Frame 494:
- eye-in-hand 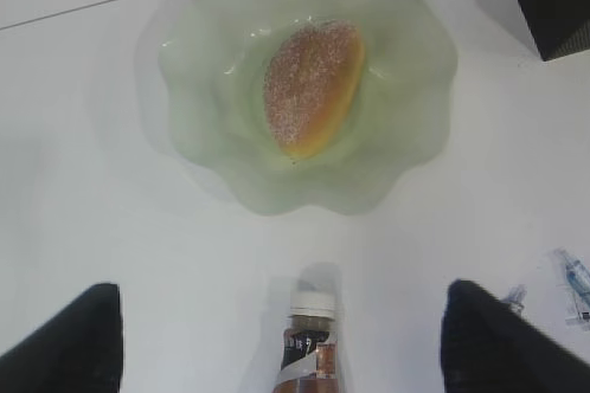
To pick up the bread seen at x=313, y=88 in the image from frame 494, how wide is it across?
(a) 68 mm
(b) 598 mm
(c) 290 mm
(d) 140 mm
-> a
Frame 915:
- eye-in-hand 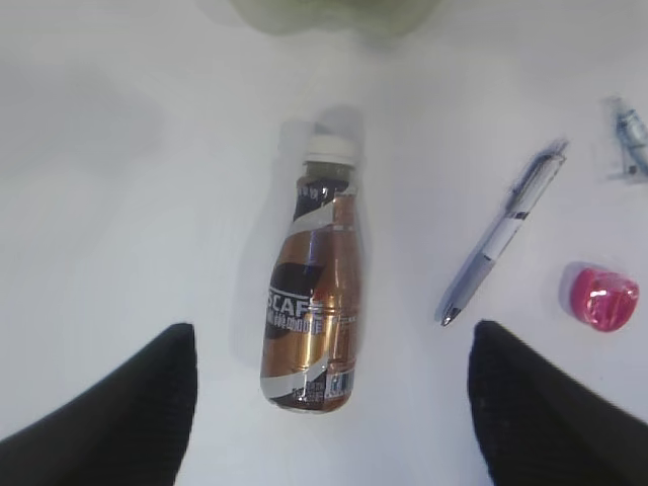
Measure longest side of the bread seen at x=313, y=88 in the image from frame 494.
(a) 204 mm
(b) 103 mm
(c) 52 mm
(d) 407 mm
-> b
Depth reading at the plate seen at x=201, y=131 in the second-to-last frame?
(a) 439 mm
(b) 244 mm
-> a
